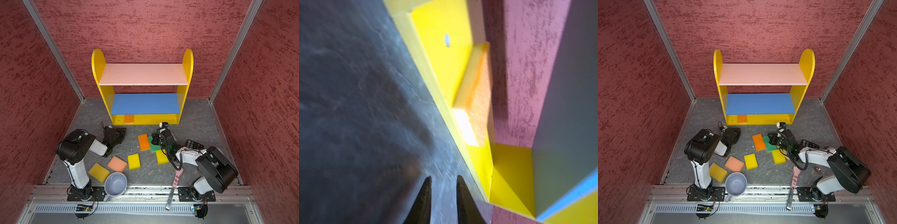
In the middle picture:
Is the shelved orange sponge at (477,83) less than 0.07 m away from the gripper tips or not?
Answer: no
